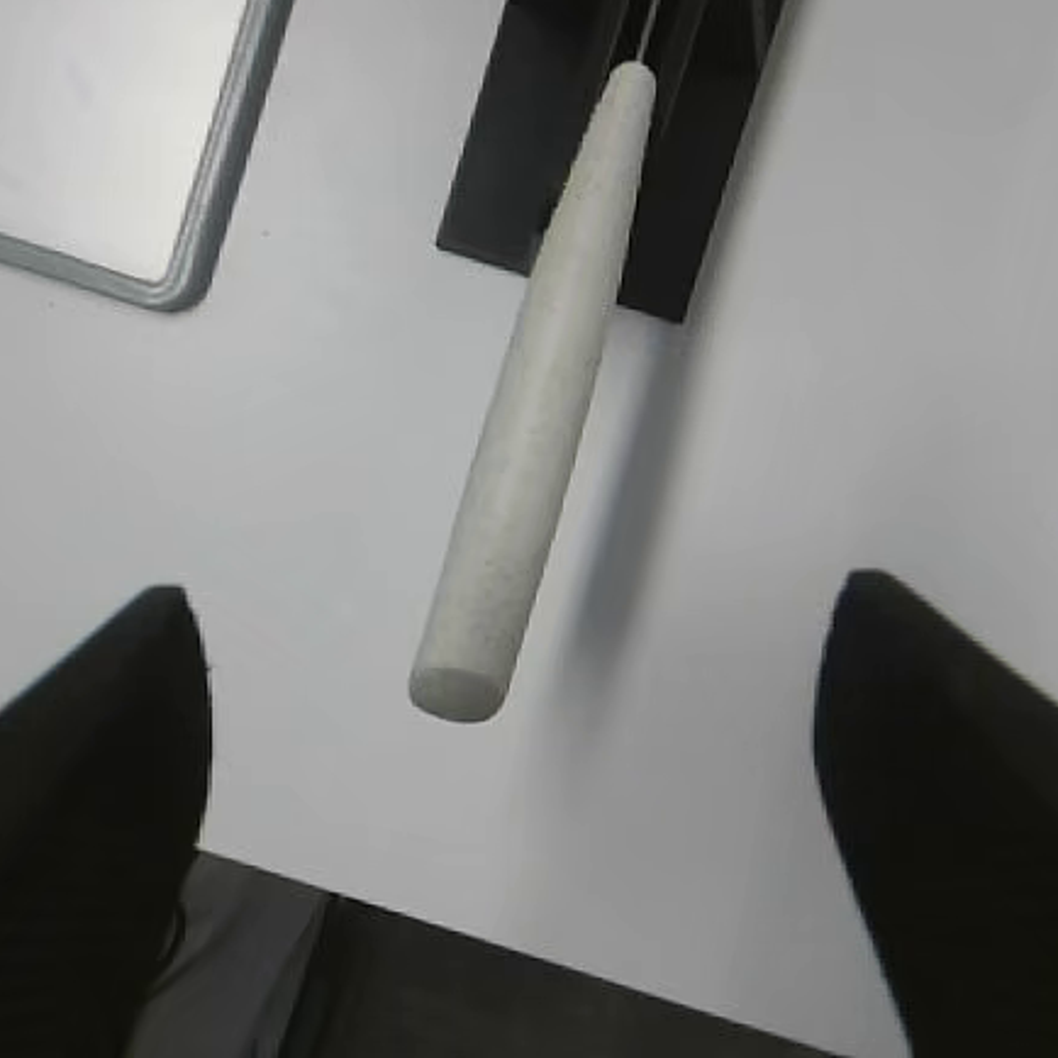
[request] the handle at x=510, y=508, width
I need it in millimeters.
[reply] 17 mm
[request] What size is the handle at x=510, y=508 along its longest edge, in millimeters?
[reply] 126 mm
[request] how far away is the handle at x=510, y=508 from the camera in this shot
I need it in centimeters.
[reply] 21.6 cm
